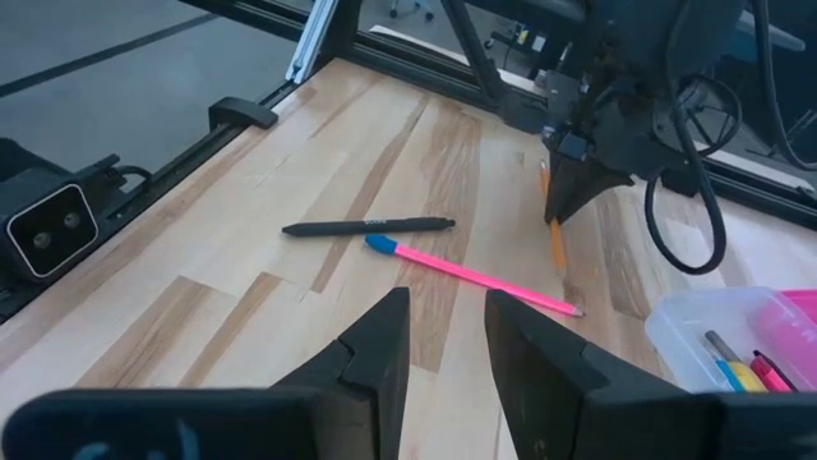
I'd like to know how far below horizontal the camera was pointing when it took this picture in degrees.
41 deg
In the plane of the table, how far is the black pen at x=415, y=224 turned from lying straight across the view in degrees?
18 deg
